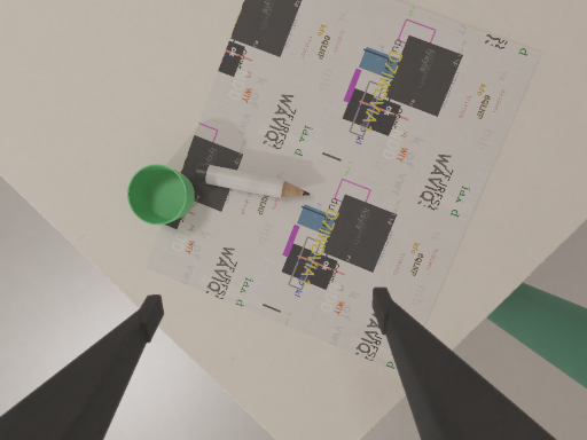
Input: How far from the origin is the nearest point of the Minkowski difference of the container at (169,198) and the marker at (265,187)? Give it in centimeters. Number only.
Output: 0.7
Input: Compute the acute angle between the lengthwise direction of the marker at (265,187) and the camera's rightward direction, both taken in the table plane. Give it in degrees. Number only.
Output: 11
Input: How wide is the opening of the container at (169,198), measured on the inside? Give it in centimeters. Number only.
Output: 5.4
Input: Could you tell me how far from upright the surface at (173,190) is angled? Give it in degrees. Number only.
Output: 90
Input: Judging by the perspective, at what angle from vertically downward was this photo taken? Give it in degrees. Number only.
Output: 5
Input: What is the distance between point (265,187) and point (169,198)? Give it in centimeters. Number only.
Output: 10.2
